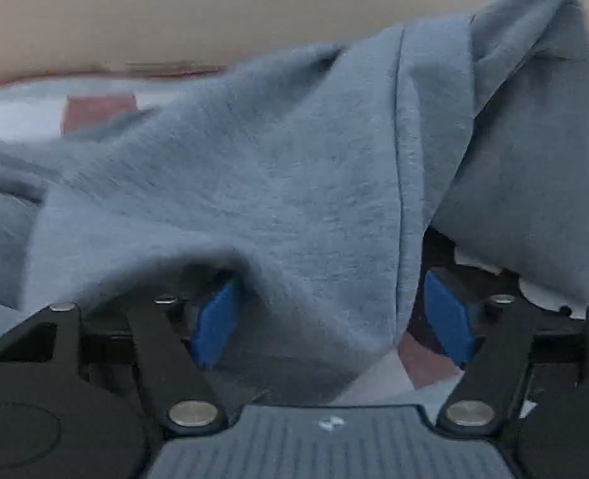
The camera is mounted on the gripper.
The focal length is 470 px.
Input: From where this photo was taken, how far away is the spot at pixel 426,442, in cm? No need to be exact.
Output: 6 cm
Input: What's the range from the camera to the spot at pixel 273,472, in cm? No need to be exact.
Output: 5 cm
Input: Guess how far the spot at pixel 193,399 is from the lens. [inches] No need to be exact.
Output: 3 in
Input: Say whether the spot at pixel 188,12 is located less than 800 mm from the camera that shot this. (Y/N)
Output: Y
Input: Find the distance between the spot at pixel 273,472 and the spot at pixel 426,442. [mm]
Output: 21 mm
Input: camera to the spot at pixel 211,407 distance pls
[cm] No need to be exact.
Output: 7 cm
